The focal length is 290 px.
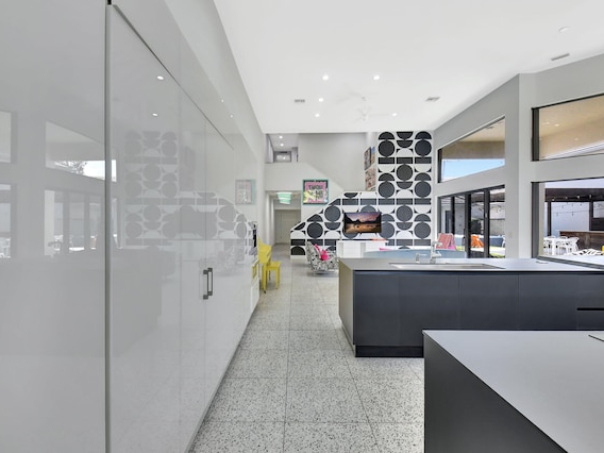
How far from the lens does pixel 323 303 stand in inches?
203

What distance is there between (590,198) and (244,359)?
20.9 feet

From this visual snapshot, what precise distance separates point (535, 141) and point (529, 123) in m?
0.37

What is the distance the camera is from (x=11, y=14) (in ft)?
2.09

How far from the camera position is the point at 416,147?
9930 millimetres

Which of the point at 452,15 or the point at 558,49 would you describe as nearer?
the point at 452,15

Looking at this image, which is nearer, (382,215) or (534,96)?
(534,96)

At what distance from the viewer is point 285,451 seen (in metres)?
1.83

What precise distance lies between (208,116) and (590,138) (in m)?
6.60

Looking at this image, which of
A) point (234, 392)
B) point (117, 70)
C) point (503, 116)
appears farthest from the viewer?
point (503, 116)

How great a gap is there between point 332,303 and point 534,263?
114 inches

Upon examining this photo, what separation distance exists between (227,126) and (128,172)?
1.77m

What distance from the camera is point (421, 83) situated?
19.5 feet

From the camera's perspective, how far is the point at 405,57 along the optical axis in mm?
4960

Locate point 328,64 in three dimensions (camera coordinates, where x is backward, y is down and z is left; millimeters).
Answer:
(-5134, -2847, -446)

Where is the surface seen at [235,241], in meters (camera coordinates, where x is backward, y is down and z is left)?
(-3.01, 0.16, 0.70)

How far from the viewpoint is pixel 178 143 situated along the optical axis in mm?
1544

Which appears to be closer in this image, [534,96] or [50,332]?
[50,332]

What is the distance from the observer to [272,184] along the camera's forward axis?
34.5ft

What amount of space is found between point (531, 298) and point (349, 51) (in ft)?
13.9

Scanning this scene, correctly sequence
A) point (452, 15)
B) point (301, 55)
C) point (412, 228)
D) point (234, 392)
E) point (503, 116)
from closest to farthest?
point (234, 392), point (452, 15), point (301, 55), point (503, 116), point (412, 228)

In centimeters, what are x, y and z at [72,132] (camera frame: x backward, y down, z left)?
(-83, -27, 67)

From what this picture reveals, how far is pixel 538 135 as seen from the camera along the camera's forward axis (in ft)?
18.8
